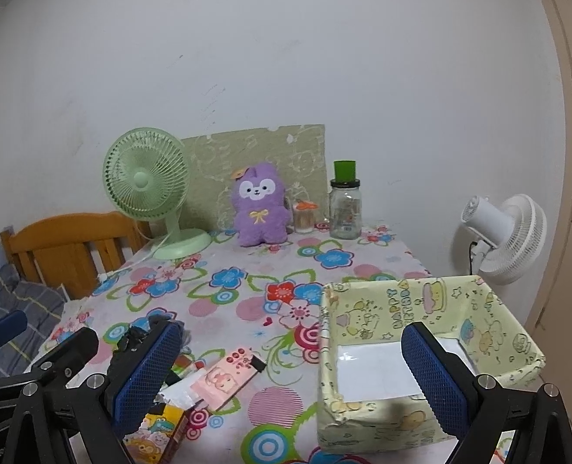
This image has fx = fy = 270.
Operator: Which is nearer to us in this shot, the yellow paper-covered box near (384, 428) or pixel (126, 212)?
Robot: the yellow paper-covered box near (384, 428)
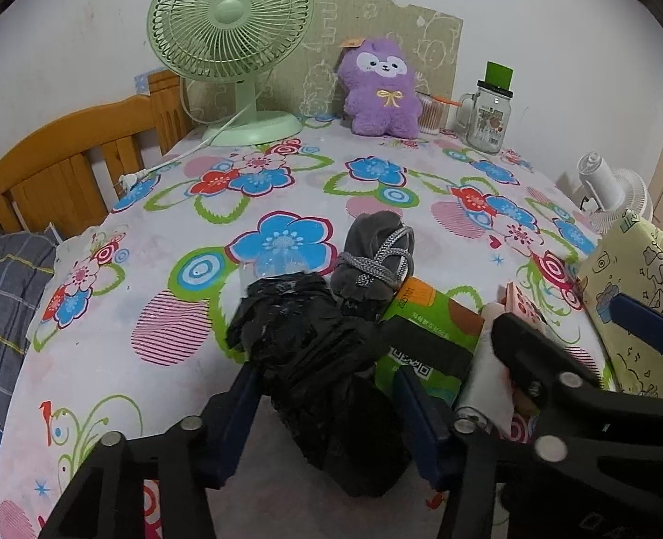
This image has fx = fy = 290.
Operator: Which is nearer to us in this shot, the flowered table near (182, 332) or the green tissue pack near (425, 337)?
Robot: the green tissue pack
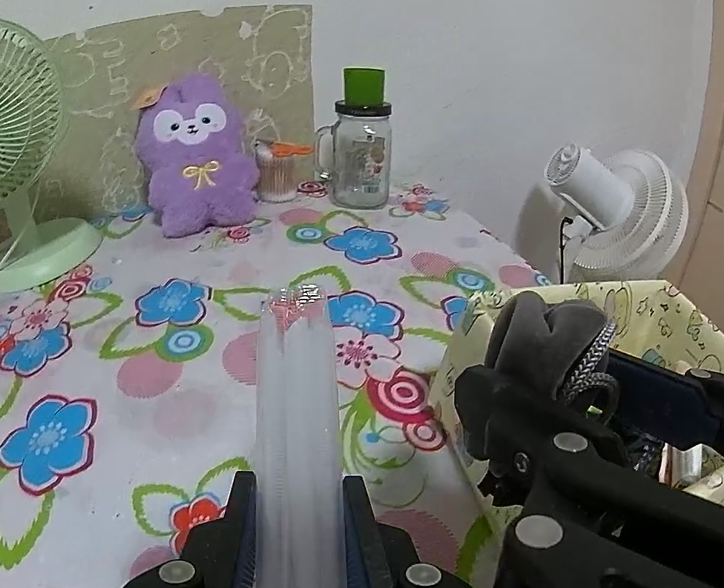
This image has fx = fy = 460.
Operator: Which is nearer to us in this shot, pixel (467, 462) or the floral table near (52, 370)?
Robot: pixel (467, 462)
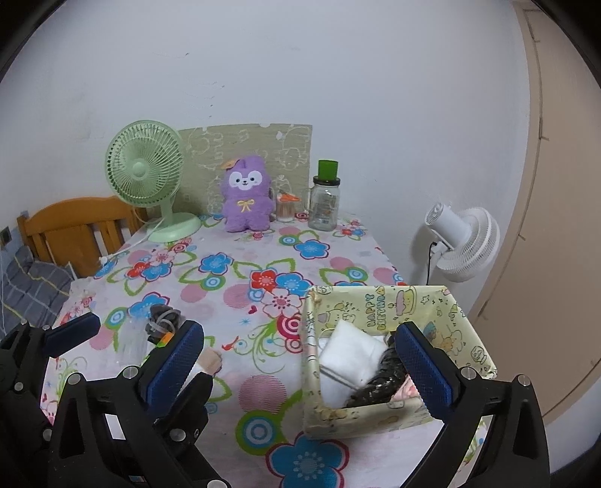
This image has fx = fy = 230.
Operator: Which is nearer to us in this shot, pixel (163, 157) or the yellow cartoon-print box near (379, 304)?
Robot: the yellow cartoon-print box near (379, 304)
